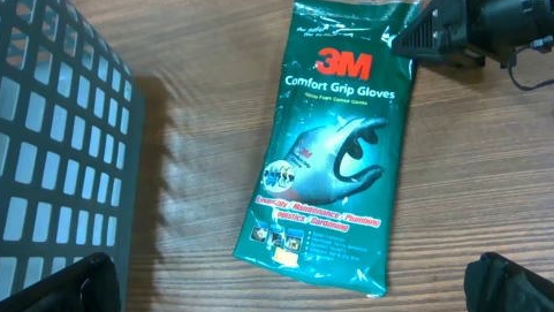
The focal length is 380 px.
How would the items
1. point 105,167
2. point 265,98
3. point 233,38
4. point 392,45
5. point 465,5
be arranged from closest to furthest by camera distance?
1. point 465,5
2. point 105,167
3. point 392,45
4. point 265,98
5. point 233,38

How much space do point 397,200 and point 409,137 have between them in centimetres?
6.4

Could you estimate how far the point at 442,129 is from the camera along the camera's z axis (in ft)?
1.169

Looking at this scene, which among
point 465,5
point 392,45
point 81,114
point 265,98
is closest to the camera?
point 465,5

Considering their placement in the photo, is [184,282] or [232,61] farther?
[232,61]

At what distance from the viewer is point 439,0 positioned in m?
0.316

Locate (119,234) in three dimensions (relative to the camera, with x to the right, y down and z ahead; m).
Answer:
(-0.150, 0.075, 0.369)

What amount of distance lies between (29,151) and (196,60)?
0.742ft

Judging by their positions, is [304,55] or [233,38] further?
[233,38]

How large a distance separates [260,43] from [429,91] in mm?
195

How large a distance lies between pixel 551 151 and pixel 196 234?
1.145 feet

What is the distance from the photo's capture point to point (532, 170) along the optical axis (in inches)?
12.91

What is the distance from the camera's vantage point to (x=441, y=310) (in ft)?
1.042

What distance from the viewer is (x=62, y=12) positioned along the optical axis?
11.84 inches

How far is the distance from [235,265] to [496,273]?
30.9 cm

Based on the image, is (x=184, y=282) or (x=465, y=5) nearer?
(x=465, y=5)

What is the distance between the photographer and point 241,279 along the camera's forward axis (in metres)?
0.365

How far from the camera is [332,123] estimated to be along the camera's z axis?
367mm

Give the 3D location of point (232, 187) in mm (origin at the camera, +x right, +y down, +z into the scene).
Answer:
(-45, 32, 392)

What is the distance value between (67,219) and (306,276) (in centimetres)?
20.1

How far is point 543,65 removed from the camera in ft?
1.146

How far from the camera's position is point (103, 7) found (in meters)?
0.502

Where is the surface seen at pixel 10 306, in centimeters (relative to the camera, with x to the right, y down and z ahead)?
(-4.6, 2.6, 6.9)
